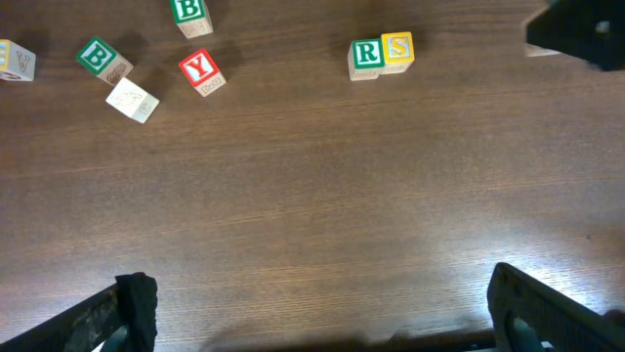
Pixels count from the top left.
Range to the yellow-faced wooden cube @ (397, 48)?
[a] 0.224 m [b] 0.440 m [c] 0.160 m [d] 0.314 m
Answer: [d] 0.314 m
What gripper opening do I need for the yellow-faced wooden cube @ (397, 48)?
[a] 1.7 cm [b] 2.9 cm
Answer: [b] 2.9 cm
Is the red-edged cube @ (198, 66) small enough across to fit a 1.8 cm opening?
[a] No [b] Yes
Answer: [a] No
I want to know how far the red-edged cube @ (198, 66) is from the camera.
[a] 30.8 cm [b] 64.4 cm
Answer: [a] 30.8 cm
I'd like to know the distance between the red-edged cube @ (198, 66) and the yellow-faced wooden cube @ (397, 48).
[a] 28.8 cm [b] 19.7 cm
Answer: [b] 19.7 cm
